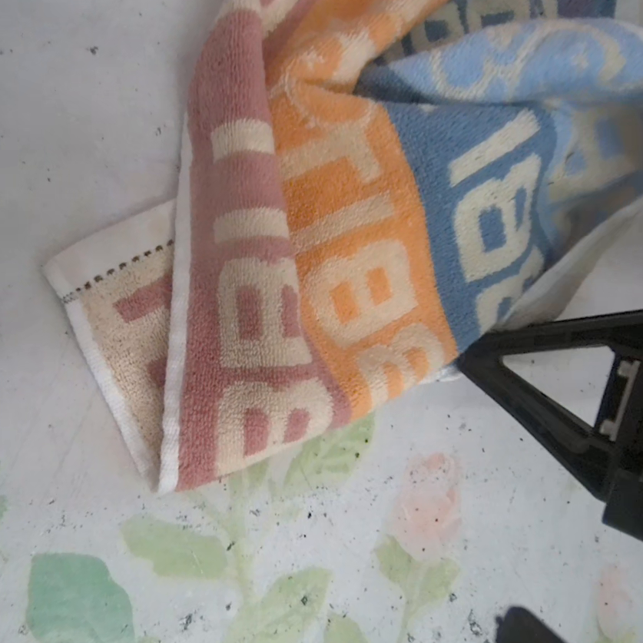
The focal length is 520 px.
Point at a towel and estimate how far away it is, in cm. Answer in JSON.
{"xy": [425, 139], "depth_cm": 20.0}
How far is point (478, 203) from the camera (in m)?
0.211
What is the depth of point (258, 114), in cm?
17.8
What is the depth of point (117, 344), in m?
0.188
